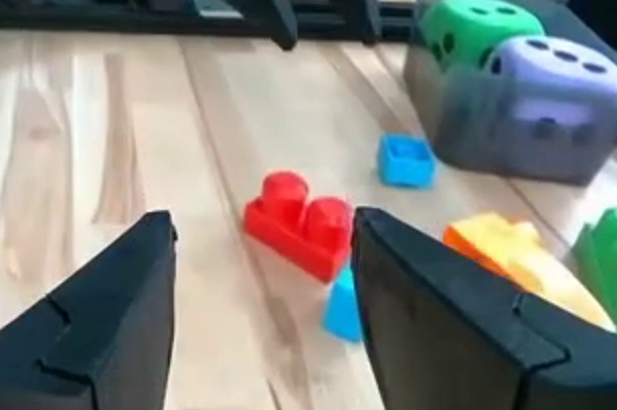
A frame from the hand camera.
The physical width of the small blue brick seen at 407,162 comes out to 3.7 cm.
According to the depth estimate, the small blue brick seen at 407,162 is 45.5 cm from the camera.
